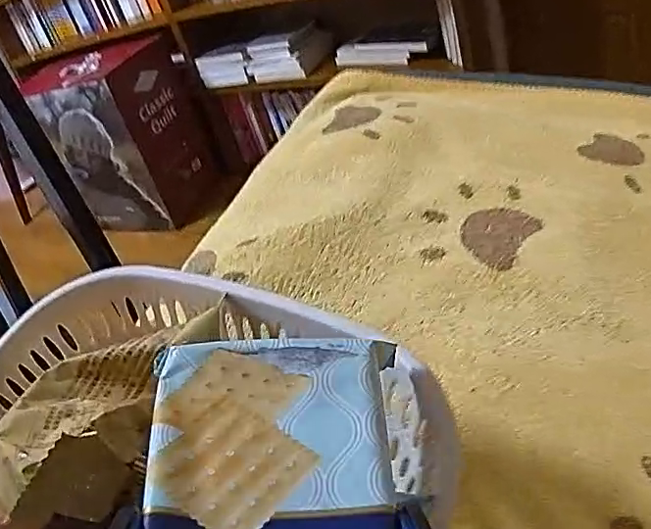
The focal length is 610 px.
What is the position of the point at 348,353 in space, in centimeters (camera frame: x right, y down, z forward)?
(0.5, 2.0, 13.9)

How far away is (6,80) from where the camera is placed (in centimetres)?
58.9

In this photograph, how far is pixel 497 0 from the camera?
1.459 meters

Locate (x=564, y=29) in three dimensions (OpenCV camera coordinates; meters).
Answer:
(0.639, -0.645, 1.444)

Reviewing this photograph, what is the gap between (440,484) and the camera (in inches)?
5.35

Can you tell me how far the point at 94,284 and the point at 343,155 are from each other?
19.2 centimetres

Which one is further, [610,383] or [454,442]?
[610,383]

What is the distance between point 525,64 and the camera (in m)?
1.564

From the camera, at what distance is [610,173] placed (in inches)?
12.35

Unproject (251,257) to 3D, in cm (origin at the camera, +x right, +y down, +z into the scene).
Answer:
(-3.7, -0.4, 30.4)

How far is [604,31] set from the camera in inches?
54.79

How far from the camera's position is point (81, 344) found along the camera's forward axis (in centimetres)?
20.6

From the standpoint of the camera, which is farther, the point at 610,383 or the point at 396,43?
the point at 396,43

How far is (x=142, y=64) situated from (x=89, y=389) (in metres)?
1.604

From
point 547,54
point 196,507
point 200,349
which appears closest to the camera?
point 196,507

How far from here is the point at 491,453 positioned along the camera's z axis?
210 mm

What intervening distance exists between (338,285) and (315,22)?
1.553 meters

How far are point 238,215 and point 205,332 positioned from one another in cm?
17.4

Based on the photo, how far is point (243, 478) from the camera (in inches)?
4.44

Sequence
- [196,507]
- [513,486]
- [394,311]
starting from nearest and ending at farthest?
[196,507], [513,486], [394,311]

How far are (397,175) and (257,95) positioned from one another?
1495 millimetres

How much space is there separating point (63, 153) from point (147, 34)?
1.452 feet
